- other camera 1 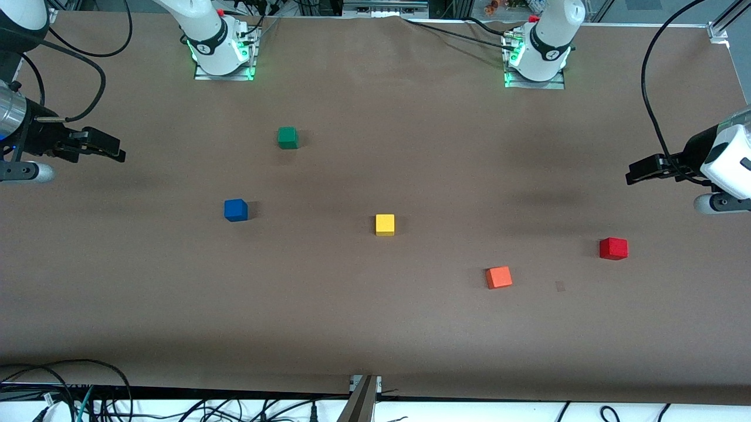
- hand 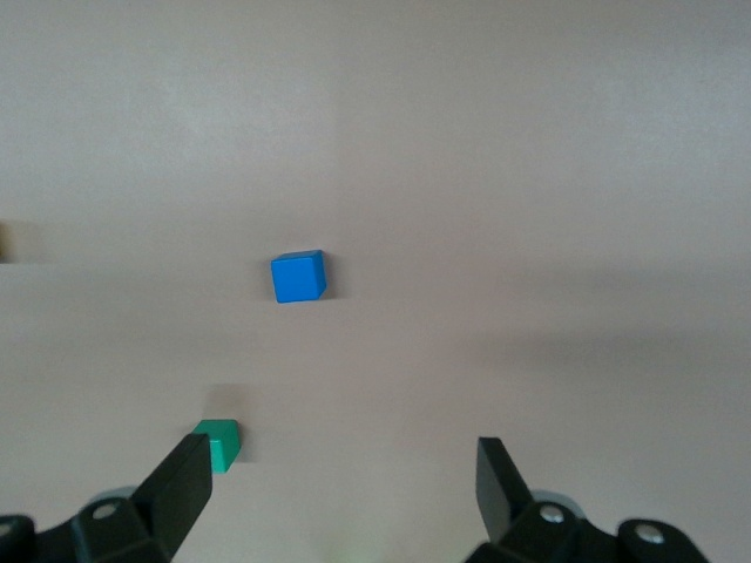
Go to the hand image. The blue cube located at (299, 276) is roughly 2.5 in across.
